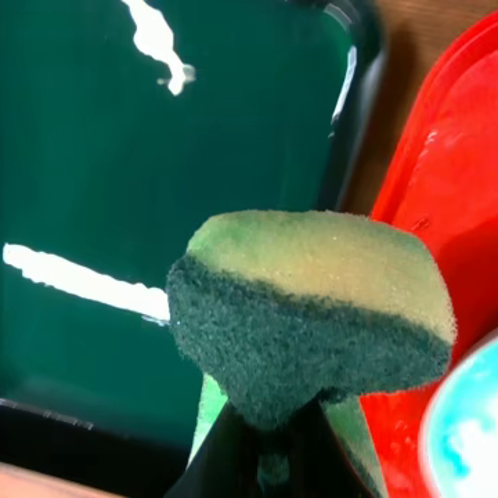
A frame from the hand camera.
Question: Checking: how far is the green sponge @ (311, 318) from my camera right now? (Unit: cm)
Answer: Looks like 7.0 centimeters.

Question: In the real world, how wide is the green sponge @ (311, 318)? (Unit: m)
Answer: That'd be about 0.047 meters.

